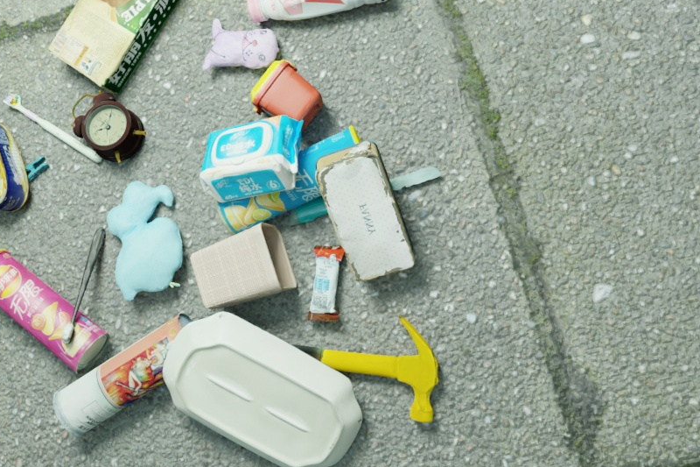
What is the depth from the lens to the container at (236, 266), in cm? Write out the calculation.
Edge pixels: (196, 282), (287, 253)
True span across the view ≈ 12.8 cm
Apparent span = sqrt((287 - 196)^2 + (282 - 253)^2) = 96 px
Focal length ≈ 800 px
Depth = focal length * true span / apparent span = 800 * 12.8 / 96 = 106.7 cm
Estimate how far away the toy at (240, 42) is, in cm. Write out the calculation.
Edge pixels: (208, 52), (279, 51)
True span across the view ≈ 10.2 cm
Apparent span = sqrt((279 - 208)^2 + (52 - 51)^2) = 71 px
Depth = focal length * true span / apparent span = 800 * 10.2 / 71 = 114.9 cm
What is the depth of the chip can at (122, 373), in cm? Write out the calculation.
Edge pixels: (53, 407), (190, 319)
True span across the view ≈ 22.3 cm
Apparent span = sqrt((190 - 53)^2 + (407 - 319)^2) = 163 px
Depth = focal length * true span / apparent span = 800 * 22.3 / 163 = 109.4 cm
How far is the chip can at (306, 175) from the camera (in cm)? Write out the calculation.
Edge pixels: (226, 225), (361, 140)
True span across the view ≈ 21.6 cm
Apparent span = sqrt((361 - 226)^2 + (225 - 140)^2) = 160 px
Depth = focal length * true span / apparent span = 800 * 21.6 / 160 = 108.0 cm
